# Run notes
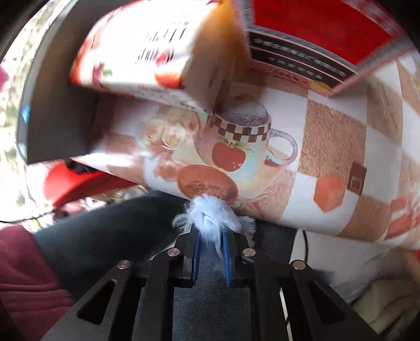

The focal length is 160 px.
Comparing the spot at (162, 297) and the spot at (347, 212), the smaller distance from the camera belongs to the spot at (162, 297).
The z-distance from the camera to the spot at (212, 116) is 14cm.
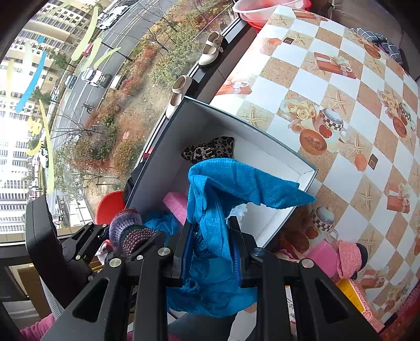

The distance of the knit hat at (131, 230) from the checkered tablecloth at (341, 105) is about 39cm.
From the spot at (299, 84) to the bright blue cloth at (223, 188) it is 28cm.
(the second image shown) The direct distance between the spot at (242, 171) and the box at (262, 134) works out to 11cm.
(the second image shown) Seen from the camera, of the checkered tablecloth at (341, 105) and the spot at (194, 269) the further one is the checkered tablecloth at (341, 105).
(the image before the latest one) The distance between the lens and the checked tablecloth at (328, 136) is 12cm.
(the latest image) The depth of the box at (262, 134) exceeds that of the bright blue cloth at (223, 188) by 9cm.
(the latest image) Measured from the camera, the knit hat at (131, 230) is 17cm away.
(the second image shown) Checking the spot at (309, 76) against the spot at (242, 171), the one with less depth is the spot at (242, 171).
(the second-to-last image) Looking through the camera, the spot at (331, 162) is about 12cm away.
